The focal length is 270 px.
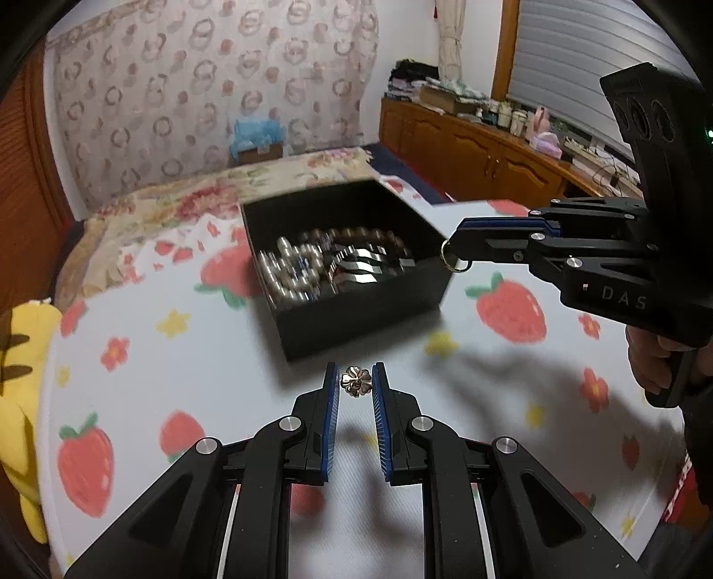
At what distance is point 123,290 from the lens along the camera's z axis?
0.683 feet

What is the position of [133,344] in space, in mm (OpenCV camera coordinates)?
(-186, 34, 171)

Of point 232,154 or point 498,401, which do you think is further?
point 232,154

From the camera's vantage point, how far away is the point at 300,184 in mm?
980

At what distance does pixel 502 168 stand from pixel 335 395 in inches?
57.87

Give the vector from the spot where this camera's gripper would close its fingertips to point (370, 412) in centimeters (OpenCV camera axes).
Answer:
(0.9, 3.2, 2.7)

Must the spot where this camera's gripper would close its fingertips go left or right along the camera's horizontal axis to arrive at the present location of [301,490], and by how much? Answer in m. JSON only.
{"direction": "left", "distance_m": 0.030}

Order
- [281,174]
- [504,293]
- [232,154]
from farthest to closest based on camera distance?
[232,154] → [281,174] → [504,293]

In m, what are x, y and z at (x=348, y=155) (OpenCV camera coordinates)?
(-0.039, -0.722, 1.202)

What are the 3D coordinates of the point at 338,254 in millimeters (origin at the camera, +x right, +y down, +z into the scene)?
(-13, -38, 210)

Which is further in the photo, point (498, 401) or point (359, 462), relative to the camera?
point (498, 401)

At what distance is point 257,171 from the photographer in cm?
104.2

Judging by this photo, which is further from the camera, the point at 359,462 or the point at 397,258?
the point at 397,258

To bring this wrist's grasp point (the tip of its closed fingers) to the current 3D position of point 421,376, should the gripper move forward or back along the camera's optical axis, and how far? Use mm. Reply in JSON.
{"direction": "forward", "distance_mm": 45}

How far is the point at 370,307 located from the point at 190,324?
5.66 inches

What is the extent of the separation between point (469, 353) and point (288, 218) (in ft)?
0.618

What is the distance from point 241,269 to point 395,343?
15.0cm

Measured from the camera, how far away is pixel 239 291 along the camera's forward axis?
0.708 ft

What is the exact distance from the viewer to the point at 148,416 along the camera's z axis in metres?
0.137

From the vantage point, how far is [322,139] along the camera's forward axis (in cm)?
177.9

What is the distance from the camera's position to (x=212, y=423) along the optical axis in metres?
0.143

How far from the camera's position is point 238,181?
97.9 cm

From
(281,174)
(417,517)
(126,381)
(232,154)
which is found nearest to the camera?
(417,517)

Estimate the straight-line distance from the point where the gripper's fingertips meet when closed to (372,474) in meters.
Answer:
0.062

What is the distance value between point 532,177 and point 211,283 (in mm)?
1368

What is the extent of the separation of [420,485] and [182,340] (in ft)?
0.635

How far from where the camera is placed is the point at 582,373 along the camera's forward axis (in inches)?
6.97
